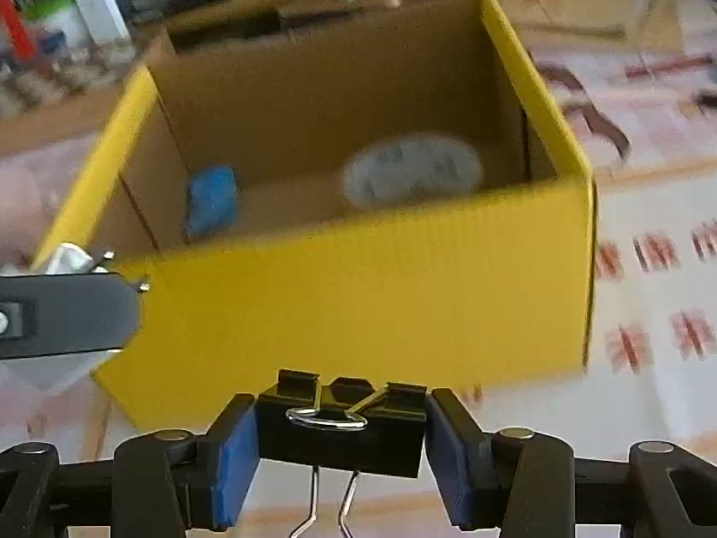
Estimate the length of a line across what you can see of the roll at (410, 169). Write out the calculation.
Actual size ≈ 8.4 cm
Endpoints: (341, 181), (480, 158)
Size in the image = sqrt((480 - 341)^2 + (181 - 158)^2) = 141 px
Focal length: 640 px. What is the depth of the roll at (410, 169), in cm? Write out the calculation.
Depth = focal length * actual size / size in the image = 640 * 8.4 / 141 = 38.1 cm
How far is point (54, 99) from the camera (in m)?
0.615
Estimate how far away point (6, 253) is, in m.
0.458
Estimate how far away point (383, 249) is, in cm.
23.8
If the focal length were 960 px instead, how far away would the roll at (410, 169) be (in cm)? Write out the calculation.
Depth = focal length * actual size / size in the image = 960 * 8.4 / 141 = 57.2 cm
